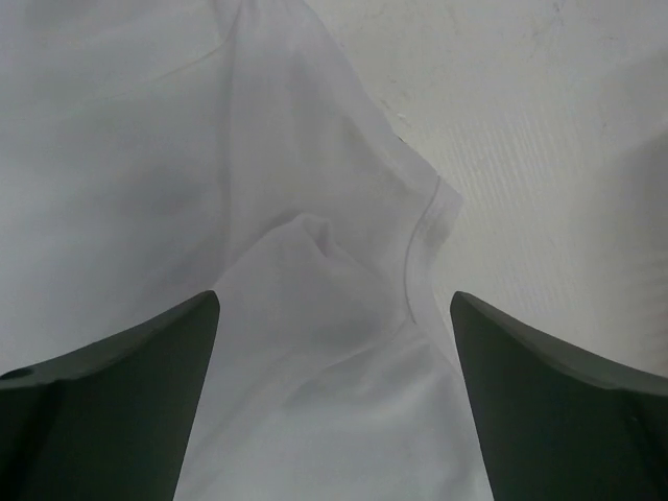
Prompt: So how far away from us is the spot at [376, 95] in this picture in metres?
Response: It's about 0.196 m away.

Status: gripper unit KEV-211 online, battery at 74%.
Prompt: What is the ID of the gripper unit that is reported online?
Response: KEV-211

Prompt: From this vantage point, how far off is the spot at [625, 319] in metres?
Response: I'd say 0.232 m.

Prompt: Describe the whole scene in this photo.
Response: A pale, wrinkled piece of cloth with a stitched hem lies on a light-coloured surface. Two dark gripper fingers reach in from the lower left and lower right. The lighting is dim, and there is a dark shadowy area at the right edge.

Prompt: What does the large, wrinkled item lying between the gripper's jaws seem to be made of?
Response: It seems to be made of thin, soft fabric.

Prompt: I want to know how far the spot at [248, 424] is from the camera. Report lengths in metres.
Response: That's 0.208 m.

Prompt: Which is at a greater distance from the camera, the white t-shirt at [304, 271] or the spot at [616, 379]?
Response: The more distant is the white t-shirt at [304, 271].

